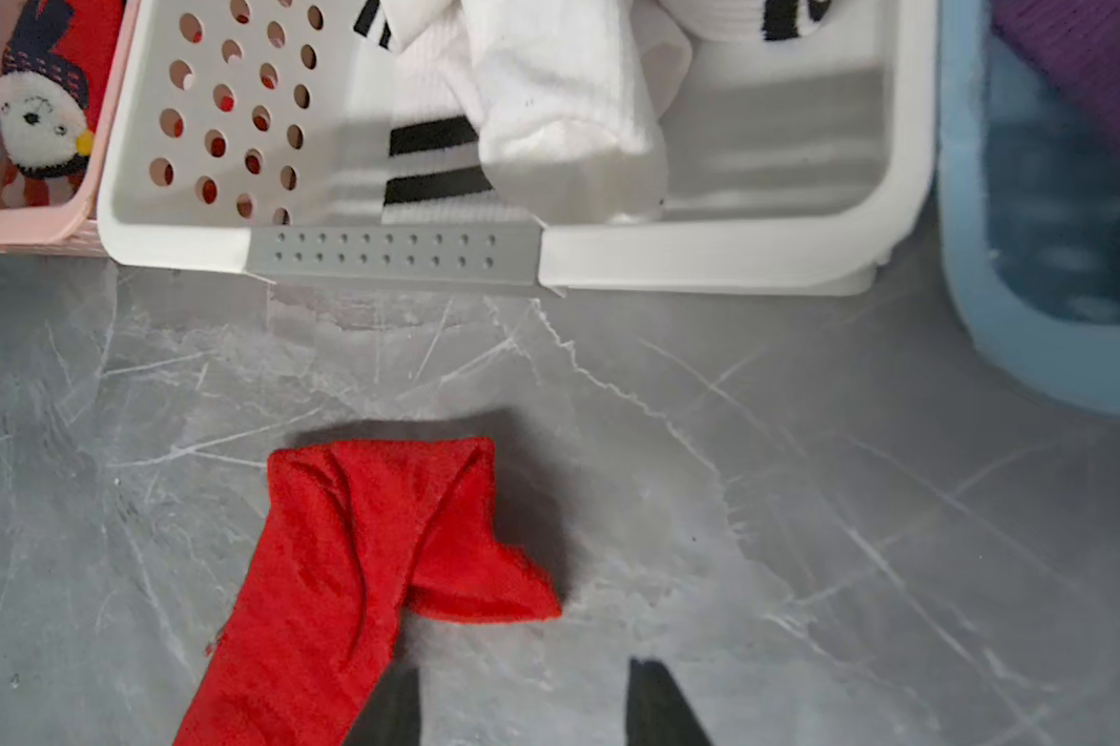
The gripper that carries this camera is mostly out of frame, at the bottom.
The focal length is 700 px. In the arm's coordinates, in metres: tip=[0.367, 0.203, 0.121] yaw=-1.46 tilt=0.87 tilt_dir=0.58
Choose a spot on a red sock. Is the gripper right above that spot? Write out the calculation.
Red sock: at (355, 592)
Going straight down, the gripper lands at: (700, 614)
Gap right in the picture ~ -0.101 m
Gap up in the picture ~ 0.002 m
Picture right, in the arm's axes = (cos(yaw), sin(yaw)) = (cos(-1.46), sin(-1.46)) = (0.111, -0.994)
Picture up, in the arm's axes = (-sin(yaw), cos(yaw)) = (0.994, 0.111)
Move = gap right * picture right + gap up * picture up = -0.101 * (0.111, -0.994) + 0.002 * (0.994, 0.111) = (-0.009, 0.101) m
Goal = tip + move = (0.367, 0.203) + (-0.009, 0.101) = (0.358, 0.304) m
Length of the move = sqrt((-0.009)**2 + 0.101**2) = 0.101 m
Lined up (within 0.02 m)? 0.101 >= 0.02, so no
